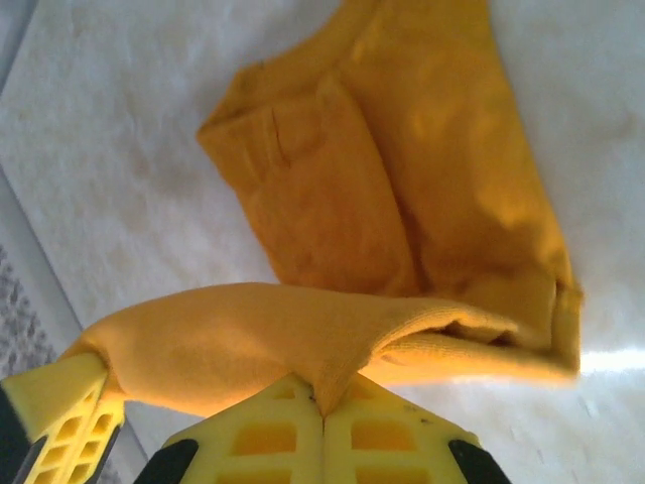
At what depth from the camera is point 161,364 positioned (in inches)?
5.96

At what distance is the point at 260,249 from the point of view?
335 millimetres

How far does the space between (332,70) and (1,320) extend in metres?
0.657

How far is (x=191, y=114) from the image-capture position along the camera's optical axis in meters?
0.332

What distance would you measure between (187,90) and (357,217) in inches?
7.29

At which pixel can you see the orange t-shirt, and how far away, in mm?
(402,170), 231 mm

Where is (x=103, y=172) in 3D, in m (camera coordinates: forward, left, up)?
(0.444, 0.247, 0.083)

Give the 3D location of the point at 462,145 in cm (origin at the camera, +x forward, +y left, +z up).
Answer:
(20.3, -7.2, 5.2)

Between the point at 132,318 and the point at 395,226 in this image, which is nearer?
the point at 132,318

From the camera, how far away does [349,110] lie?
239 millimetres

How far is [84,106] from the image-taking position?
16.71 inches

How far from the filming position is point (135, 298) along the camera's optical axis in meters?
0.496

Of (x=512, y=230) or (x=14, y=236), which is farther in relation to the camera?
(x=14, y=236)

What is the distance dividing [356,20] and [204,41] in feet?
0.441

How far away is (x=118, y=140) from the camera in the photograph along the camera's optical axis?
0.407 m

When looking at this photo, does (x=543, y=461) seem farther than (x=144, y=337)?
Yes

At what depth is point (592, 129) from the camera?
0.600ft

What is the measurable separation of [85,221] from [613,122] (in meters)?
0.549
